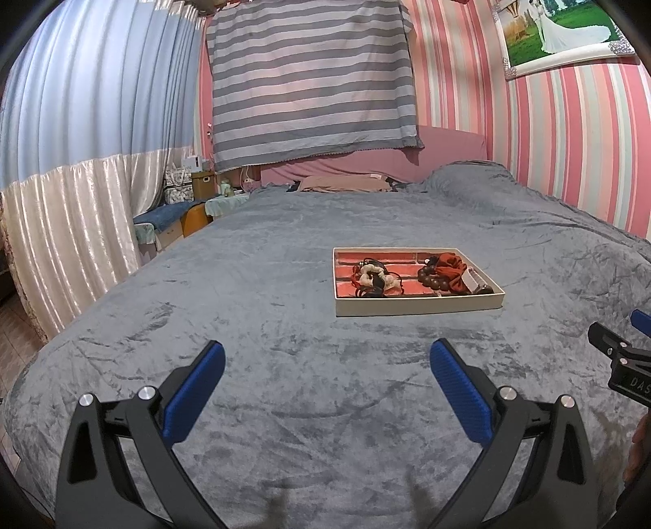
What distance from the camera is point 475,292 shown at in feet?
1.377

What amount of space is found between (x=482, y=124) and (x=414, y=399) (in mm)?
2490

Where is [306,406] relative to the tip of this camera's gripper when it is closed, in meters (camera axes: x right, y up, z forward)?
(-0.022, -0.125, 0.126)

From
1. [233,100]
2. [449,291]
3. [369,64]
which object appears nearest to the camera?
[449,291]

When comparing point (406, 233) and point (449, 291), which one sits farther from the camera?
point (406, 233)

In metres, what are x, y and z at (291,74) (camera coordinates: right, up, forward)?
(-0.291, 1.594, 1.611)

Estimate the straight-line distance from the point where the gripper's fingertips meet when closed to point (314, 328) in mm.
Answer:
266

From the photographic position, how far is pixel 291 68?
158.6 centimetres

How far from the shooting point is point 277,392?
274 millimetres

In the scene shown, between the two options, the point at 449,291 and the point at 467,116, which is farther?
the point at 467,116

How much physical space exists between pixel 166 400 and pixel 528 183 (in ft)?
6.684

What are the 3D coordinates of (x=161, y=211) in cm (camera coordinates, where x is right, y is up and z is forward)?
(-128.2, 43.0, 161.4)

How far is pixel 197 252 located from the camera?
0.711 meters

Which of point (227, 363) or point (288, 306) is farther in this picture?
point (288, 306)

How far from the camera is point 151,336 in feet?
1.153

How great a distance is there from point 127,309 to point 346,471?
0.529 meters

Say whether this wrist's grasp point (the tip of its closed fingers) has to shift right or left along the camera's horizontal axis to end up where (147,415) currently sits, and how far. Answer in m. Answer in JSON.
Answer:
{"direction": "left", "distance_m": 0.053}

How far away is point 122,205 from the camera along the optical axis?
3.916ft

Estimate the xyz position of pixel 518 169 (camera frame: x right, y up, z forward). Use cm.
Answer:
(145.0, 74.0, 137.2)

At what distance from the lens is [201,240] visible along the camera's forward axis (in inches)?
32.41

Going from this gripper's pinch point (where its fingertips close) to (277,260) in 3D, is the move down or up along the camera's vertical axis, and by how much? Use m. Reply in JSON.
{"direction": "up", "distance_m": 0.052}

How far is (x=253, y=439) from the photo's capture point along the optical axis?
0.698 feet

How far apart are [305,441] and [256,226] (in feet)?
2.789

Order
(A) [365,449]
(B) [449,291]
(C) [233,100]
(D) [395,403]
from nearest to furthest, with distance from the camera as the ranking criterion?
(A) [365,449] → (D) [395,403] → (B) [449,291] → (C) [233,100]

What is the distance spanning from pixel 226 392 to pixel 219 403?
2.0 centimetres

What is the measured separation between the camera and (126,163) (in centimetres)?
129.8

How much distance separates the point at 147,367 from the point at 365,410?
319 millimetres
